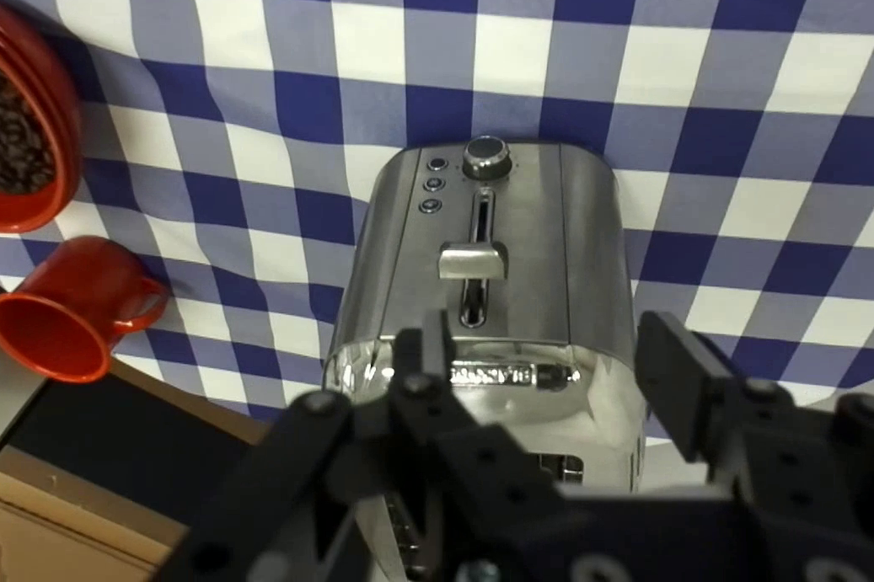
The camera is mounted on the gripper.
Horizontally in the image, is the red mug on the left or the right of the knob?
left
From the lever, which vertical direction in the image leads to the knob? Say up or down.
up
To get the red mug over to the lever, would it have to go right or left in the image?
right
Toward the knob in the image: is the red mug moved up or down?
up
What depth direction, closer to the camera or farther from it, takes the red mug to the lever?
closer
